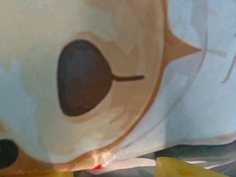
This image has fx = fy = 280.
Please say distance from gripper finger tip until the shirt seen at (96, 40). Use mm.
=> 51 millimeters.
